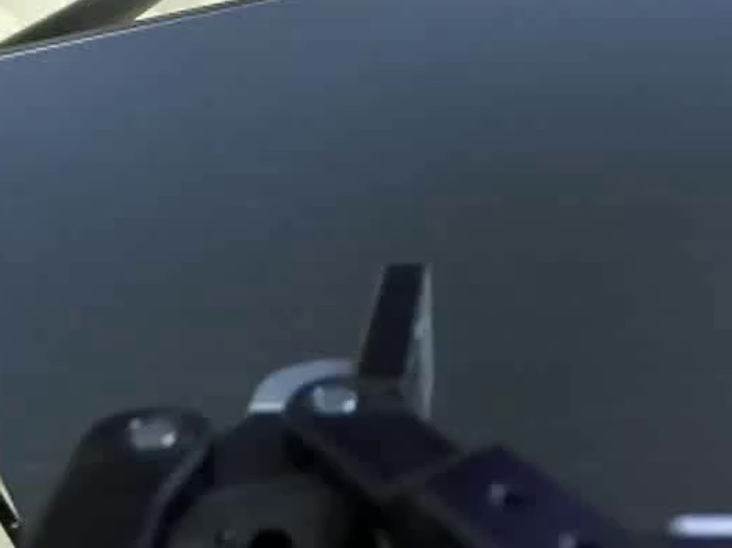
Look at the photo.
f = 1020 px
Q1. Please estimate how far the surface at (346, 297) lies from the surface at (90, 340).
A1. 6.2 in

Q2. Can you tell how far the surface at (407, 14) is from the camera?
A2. 21.8 in

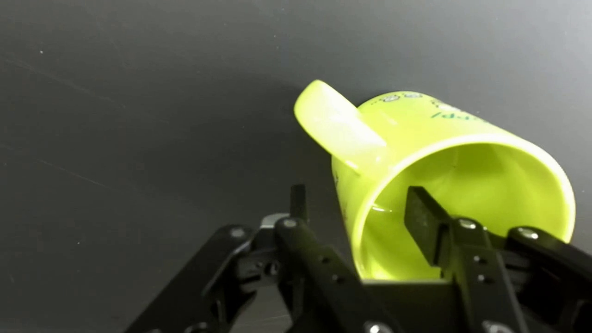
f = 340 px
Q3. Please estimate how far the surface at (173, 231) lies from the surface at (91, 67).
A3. 4.6 in

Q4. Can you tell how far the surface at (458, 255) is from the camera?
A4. 3.9 in

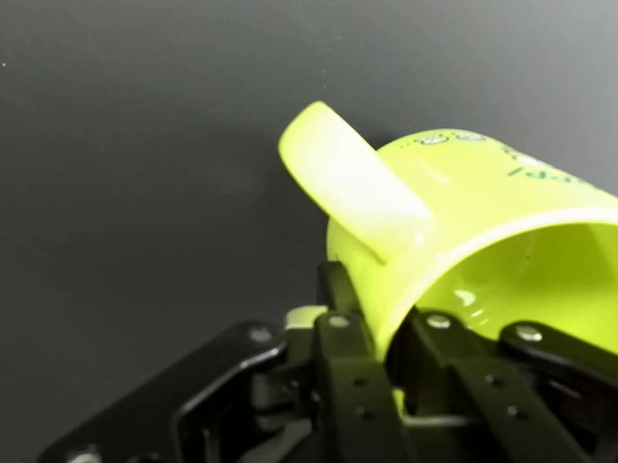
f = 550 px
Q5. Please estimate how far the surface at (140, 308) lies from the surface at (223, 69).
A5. 4.6 in

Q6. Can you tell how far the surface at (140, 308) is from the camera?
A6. 10.1 in

